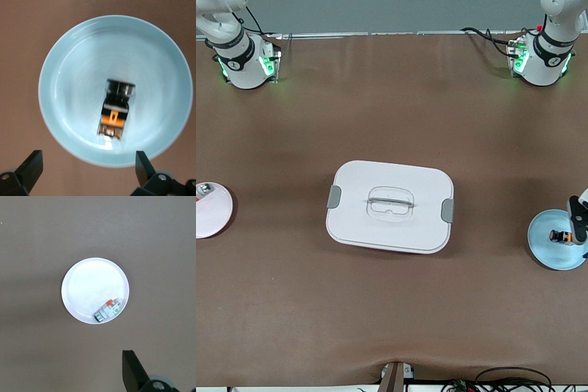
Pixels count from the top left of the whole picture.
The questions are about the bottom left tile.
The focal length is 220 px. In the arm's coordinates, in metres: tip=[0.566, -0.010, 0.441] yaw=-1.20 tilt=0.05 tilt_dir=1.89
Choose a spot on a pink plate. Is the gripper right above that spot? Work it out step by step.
Pink plate: pixel (85, 286)
Spot straight below the gripper: (75, 279)
Offset right in the image: about 0.030 m
Offset up in the image: about -0.021 m
Image right, in the arm's axes = (cos(yaw), sin(yaw)) = (cos(-1.20), sin(-1.20)) = (0.362, -0.932)
Image up, in the arm's axes = (-sin(yaw), cos(yaw)) = (0.932, 0.362)
Move = offset right * image right + offset up * image up = 0.030 * (0.362, -0.932) + (-0.021) * (0.932, 0.362) = (-0.009, -0.036) m
Goal = tip + move = (0.566, -0.010) + (-0.009, -0.036) = (0.557, -0.046) m
Distance to move = sqrt((-0.009)^2 + (-0.036)^2) = 0.037 m
Lined up (within 0.02 m)? 0.037 >= 0.02, so no
